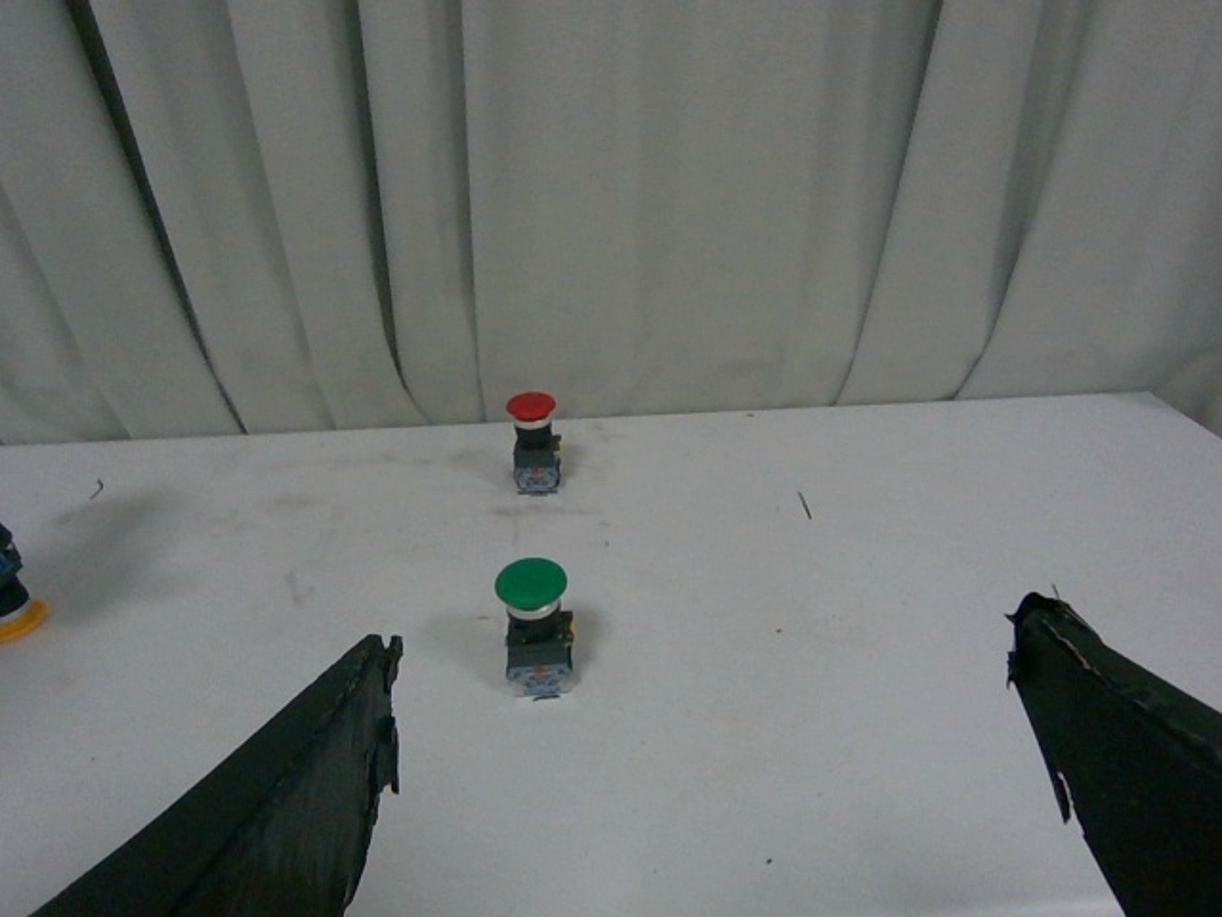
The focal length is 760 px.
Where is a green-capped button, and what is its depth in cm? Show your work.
Position in the image: (531, 583)
Edge pixels: (495, 584), (566, 584)
Span in the image = 566 - 495 = 71 px
Actual span ≈ 3.8 cm
Distance from the camera = focal length · actual span / span in the image = 760 · 3.8 / 71 = 40.7 cm
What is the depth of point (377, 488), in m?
0.63
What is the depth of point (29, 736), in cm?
42.3
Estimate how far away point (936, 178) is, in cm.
59.9
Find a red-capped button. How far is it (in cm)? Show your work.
Position in the image: (531, 405)
Edge pixels: (506, 406), (554, 406)
Span in the image = 554 - 506 = 48 px
Actual span ≈ 3.7 cm
Distance from the camera = focal length · actual span / span in the image = 760 · 3.7 / 48 = 58.6 cm
